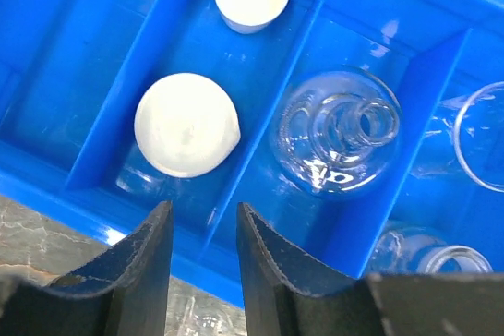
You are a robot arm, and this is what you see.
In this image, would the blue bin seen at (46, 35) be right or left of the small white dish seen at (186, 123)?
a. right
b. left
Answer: b.
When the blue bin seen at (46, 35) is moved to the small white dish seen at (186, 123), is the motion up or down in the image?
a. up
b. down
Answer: b.
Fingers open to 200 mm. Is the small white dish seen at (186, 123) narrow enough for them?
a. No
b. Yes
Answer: b.
